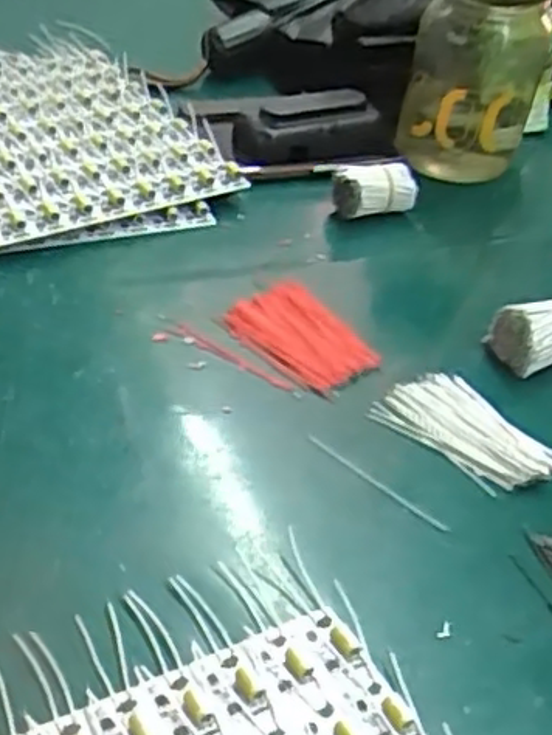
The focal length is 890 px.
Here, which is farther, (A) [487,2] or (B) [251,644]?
(A) [487,2]

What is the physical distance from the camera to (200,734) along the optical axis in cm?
31.5

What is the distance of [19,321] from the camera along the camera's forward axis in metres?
0.490

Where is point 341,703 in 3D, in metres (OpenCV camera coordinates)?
(0.026, 0.130, 0.335)

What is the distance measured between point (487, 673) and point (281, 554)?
0.096 metres

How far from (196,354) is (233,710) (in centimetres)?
21.3

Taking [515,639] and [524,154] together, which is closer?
[515,639]

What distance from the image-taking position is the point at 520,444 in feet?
1.467

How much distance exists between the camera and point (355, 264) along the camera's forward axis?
1.963 feet

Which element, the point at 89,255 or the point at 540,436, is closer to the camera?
the point at 540,436

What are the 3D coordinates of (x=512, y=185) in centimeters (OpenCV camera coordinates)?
(16.8, -12.8, 67.0)

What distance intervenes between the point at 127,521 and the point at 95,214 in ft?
0.803

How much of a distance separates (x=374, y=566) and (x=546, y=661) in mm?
78

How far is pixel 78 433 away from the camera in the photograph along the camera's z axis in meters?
0.424

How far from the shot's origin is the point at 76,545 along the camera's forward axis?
376mm

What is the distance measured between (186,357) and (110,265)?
10.0 cm

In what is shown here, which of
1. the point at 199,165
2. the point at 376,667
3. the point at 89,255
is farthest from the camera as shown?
the point at 199,165

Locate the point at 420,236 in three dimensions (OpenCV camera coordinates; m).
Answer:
(0.095, -0.085, 0.611)

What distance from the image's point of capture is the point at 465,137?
63.9cm

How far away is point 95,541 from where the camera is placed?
14.92 inches

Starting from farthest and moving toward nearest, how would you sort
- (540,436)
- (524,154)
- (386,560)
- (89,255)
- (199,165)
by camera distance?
(524,154), (199,165), (89,255), (540,436), (386,560)

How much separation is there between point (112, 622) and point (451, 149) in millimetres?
439

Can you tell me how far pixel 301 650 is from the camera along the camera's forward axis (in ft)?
1.149
